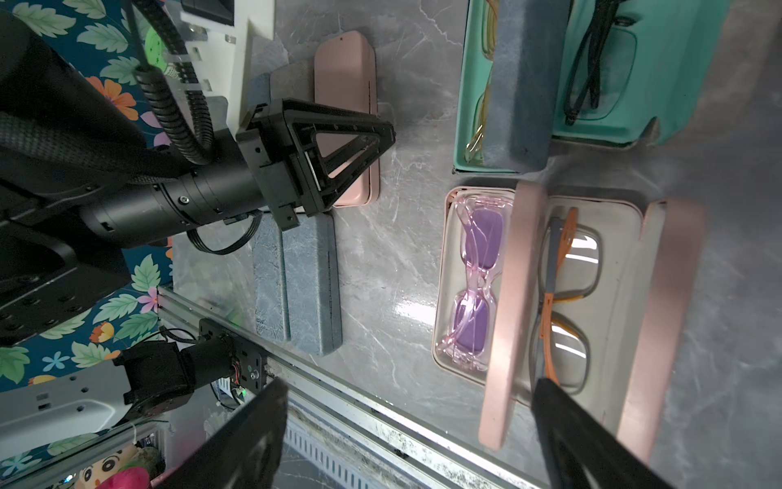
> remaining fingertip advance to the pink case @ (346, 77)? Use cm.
That'd be 26.1 centimetres.
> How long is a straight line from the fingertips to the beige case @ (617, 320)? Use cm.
approx 18.4 centimetres
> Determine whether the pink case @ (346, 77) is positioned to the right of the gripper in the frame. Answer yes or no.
No
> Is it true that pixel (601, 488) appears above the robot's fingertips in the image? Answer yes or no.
No.
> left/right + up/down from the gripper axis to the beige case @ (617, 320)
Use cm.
Move the gripper 15.4 centimetres right and 4.7 centimetres down.
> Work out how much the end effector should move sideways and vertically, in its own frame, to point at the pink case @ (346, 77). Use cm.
The in-plane displacement from the gripper axis to the pink case @ (346, 77) amounts to 5.8 centimetres left and 10.2 centimetres up.
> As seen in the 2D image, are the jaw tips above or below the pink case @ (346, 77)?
The jaw tips appear below the pink case @ (346, 77) in the 2D image.
